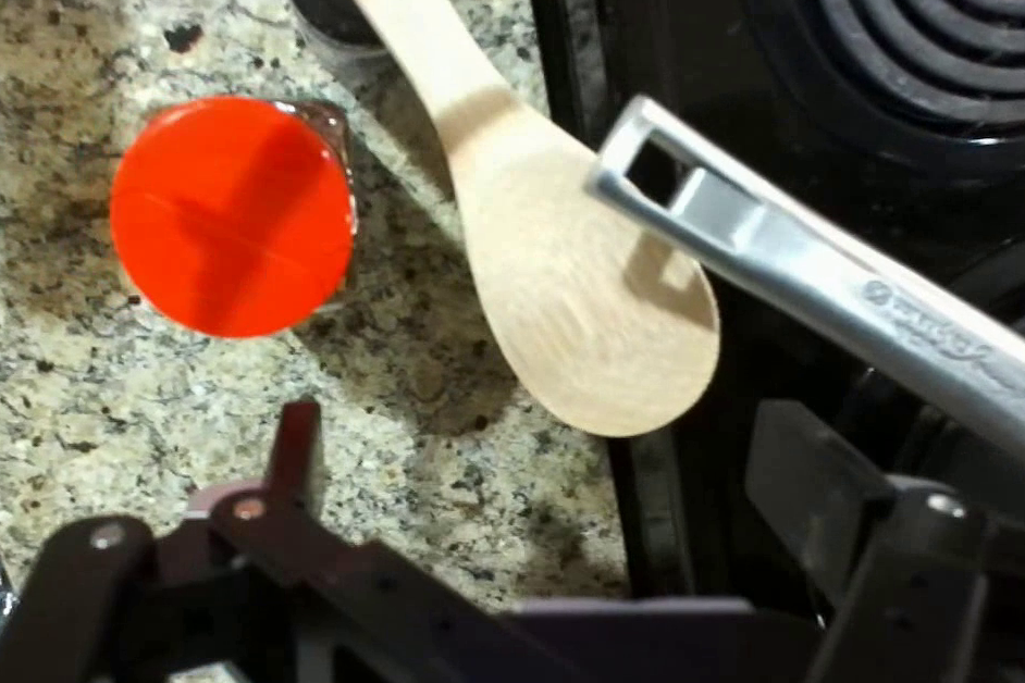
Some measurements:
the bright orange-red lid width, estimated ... 5 cm
